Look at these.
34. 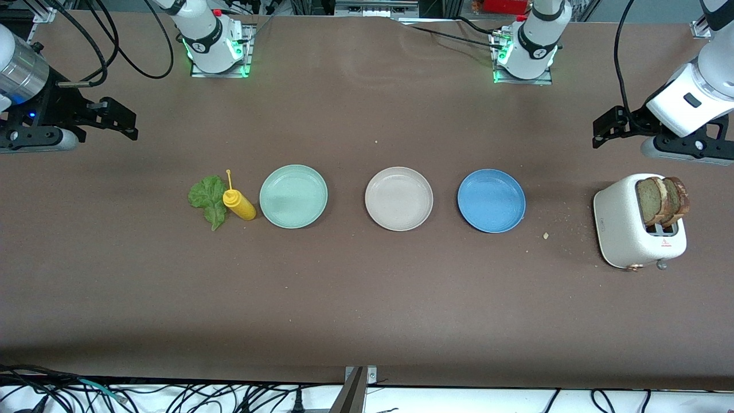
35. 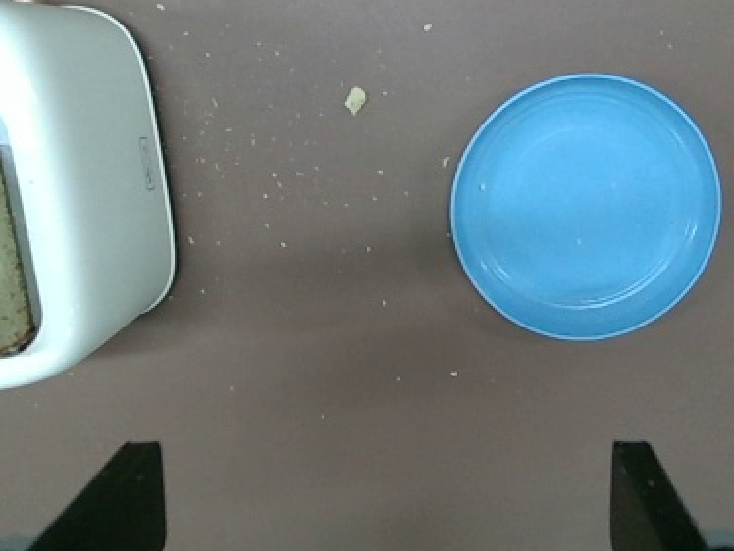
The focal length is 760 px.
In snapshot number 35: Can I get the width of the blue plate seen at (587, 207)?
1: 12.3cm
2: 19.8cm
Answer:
2: 19.8cm
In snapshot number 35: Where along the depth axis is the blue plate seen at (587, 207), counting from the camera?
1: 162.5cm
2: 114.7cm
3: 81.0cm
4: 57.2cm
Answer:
4: 57.2cm
